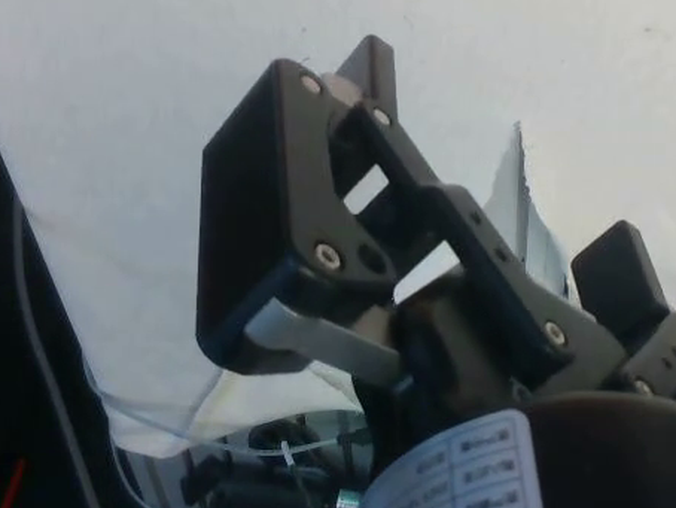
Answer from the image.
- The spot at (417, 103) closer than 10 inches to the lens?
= No
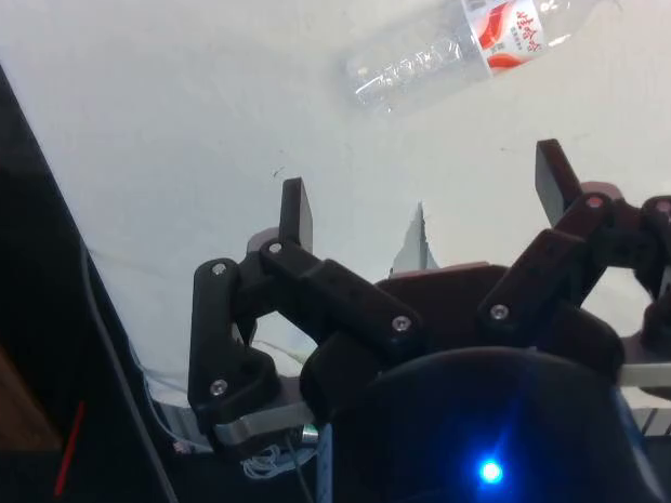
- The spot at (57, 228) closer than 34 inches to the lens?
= No
